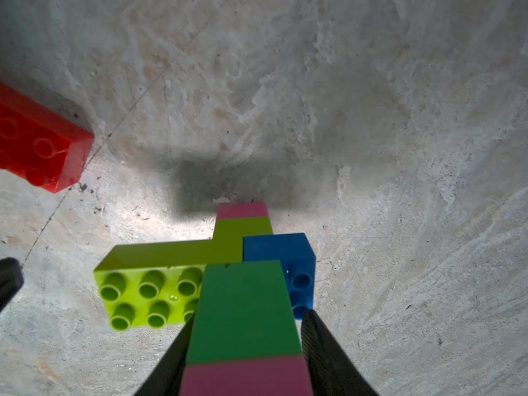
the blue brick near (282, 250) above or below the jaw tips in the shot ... above
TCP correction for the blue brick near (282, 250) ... 0.015 m right; 0.021 m up
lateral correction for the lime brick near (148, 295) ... left
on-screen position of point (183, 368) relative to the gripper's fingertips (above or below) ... below
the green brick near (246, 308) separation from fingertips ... 0.029 m
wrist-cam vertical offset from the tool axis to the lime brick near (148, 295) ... 0.007 m up
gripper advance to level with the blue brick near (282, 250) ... 0.019 m
